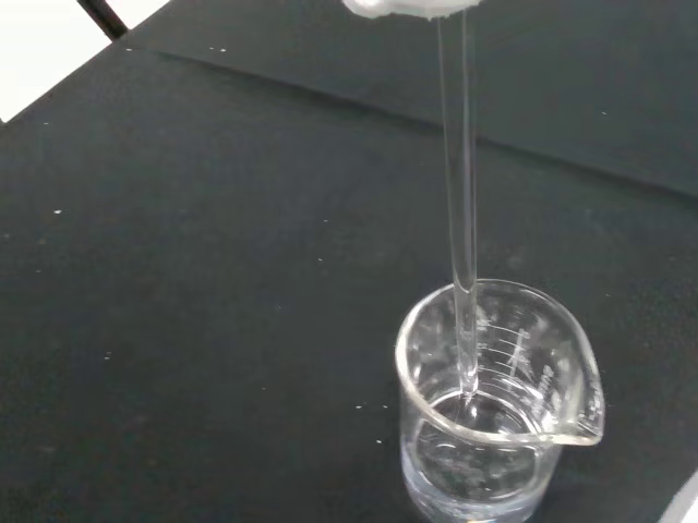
pixel (240, 306) distance from viewpoint: 0.371m
sensor-to-pixel (662, 170) distance: 0.420m
pixel (24, 497) range from camera: 0.308m
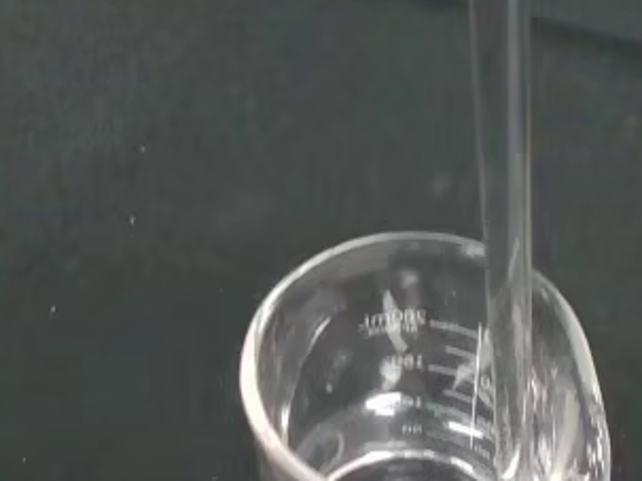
pixel (157, 248) distance from viewpoint: 0.394m
sensor-to-pixel (151, 68) distance: 0.447m
pixel (384, 378) range from camera: 0.298m
